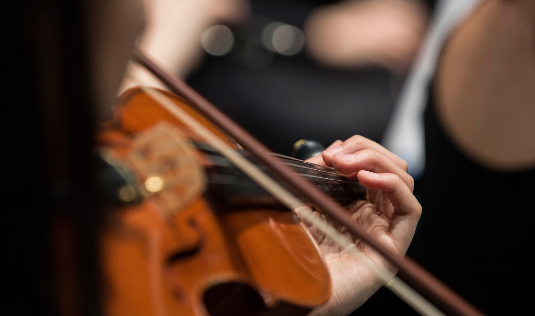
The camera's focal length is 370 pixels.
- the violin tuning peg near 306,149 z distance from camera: 10 inches.
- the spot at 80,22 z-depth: 5 inches.
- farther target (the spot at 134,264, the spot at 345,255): The spot at 345,255.
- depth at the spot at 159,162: 8 inches.
